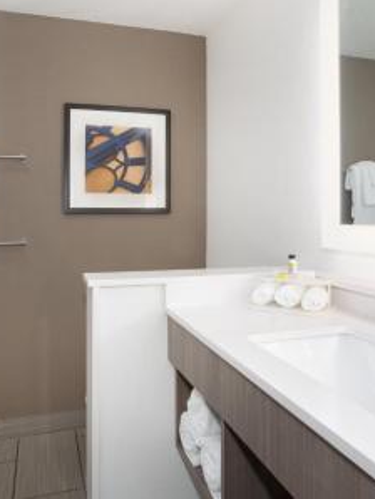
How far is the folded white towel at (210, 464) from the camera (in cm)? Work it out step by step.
Edge pixels: (211, 436), (211, 498)
Actual size ≈ 17.6 cm
Size in the image = 498 − 436 = 62 px
Focal length ≈ 420 px
Distance from the camera = focal length × actual size / size in the image = 420 × 17.6 / 62 = 119.2 cm
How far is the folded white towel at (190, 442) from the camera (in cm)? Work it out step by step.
Edge pixels: (181, 413), (196, 466)
Actual size ≈ 17.1 cm
Size in the image = √((196 − 181)² + (466 − 413)²) = 55 px
Distance from the camera = focal length × actual size / size in the image = 420 × 17.1 / 55 = 130.6 cm
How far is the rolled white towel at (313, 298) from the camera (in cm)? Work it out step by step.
Edge pixels: (301, 299), (330, 299)
Actual size ≈ 9.5 cm
Size in the image = 330 − 301 = 29 px
Distance from the camera = focal length × actual size / size in the image = 420 × 9.5 / 29 = 137.6 cm
